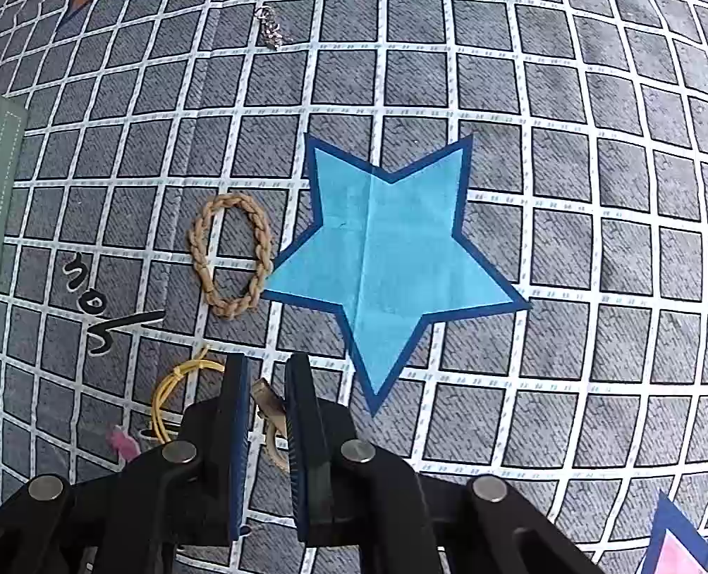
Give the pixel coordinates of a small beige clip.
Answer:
[271,429]

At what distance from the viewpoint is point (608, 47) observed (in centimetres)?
20.2

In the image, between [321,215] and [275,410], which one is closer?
[275,410]

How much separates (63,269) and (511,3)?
0.33m

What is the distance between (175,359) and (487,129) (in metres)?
0.20

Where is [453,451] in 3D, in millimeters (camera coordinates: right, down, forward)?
(50, 78, 194)

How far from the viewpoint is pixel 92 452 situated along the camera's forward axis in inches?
8.45

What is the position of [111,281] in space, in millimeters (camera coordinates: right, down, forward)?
(-140, -2, 224)

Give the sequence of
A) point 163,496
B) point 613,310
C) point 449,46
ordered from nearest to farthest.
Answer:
point 163,496
point 613,310
point 449,46

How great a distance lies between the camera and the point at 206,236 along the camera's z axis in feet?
0.72

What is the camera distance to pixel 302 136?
0.717 ft

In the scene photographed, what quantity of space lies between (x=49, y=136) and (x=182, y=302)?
0.17 metres

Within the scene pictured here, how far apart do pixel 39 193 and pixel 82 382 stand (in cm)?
13.9

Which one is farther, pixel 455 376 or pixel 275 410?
pixel 455 376

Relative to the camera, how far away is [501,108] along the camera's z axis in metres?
0.20

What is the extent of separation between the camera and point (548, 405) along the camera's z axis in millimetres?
191

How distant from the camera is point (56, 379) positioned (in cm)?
22.3

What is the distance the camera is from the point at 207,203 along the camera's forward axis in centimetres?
21.4
